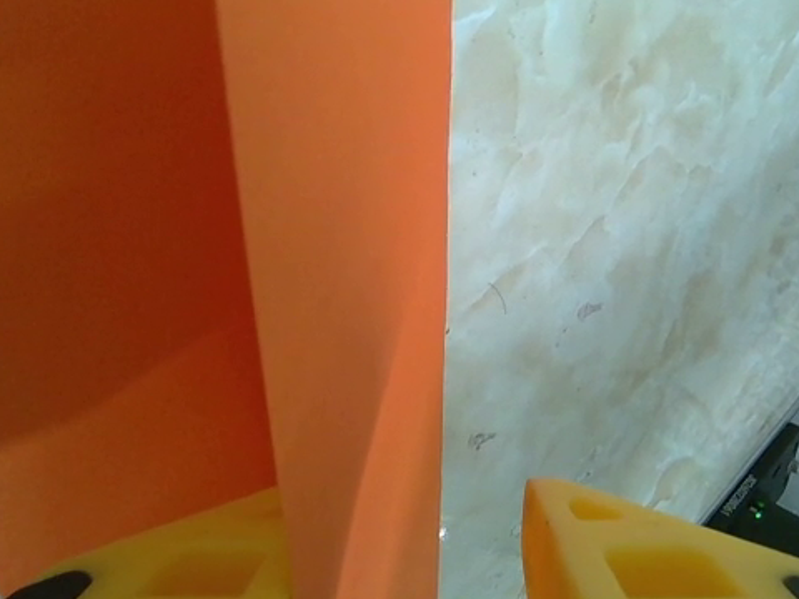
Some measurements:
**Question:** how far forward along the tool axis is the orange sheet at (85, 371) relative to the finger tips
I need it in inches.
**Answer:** 0.2 inches.

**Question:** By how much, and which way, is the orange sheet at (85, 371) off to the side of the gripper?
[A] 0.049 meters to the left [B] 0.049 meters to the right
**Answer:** A

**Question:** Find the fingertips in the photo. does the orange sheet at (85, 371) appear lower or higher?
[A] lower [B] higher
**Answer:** B

